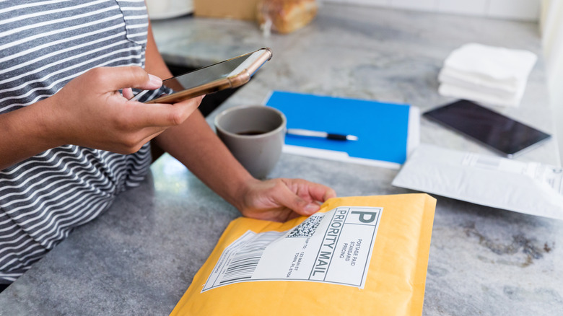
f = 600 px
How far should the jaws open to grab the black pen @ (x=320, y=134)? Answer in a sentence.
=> Measured across, the black pen @ (x=320, y=134) comes to 0.9 cm.
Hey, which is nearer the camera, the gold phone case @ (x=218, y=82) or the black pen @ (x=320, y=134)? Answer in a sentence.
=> Of the gold phone case @ (x=218, y=82) and the black pen @ (x=320, y=134), the shallower in depth is the gold phone case.
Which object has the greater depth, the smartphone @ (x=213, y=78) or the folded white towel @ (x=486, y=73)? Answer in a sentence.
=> Comparing the folded white towel @ (x=486, y=73) and the smartphone @ (x=213, y=78), the more distant object is the folded white towel.
